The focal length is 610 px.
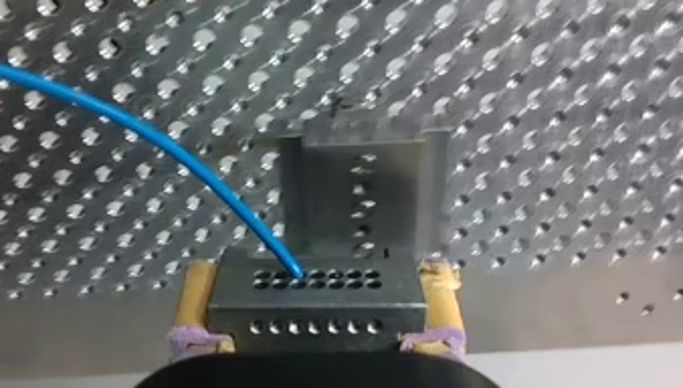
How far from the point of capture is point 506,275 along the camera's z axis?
1.064 ft

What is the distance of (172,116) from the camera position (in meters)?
0.270

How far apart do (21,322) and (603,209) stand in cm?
31.6

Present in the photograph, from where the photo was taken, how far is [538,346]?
1.159 ft

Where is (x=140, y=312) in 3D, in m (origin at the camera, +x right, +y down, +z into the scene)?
(-0.112, 0.066, 0.334)

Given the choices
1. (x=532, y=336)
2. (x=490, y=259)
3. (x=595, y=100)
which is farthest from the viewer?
(x=532, y=336)

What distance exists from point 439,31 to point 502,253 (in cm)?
12.4

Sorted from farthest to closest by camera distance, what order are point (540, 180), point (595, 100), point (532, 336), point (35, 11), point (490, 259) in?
1. point (532, 336)
2. point (490, 259)
3. point (540, 180)
4. point (595, 100)
5. point (35, 11)

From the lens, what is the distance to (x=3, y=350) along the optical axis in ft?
1.143

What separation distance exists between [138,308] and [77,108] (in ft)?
0.397

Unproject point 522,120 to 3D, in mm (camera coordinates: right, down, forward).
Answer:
(80, -33, 275)

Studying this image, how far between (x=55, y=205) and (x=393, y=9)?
186 mm

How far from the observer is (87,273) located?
31.8cm

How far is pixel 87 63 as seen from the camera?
0.255m

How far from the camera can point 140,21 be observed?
247 millimetres

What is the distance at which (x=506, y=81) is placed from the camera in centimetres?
26.6

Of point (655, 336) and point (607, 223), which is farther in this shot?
point (655, 336)

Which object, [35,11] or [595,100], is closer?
[35,11]

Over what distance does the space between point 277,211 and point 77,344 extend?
0.153 m

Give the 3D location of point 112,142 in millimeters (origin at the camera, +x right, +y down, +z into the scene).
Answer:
(-106, -24, 276)

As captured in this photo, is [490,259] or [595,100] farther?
[490,259]

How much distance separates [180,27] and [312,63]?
0.184ft

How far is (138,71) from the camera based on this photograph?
0.258 m
